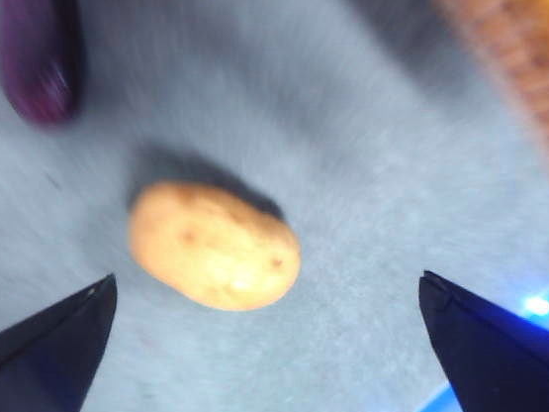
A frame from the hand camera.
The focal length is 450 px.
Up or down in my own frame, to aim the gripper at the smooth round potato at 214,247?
down

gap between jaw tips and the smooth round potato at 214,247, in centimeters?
9.2

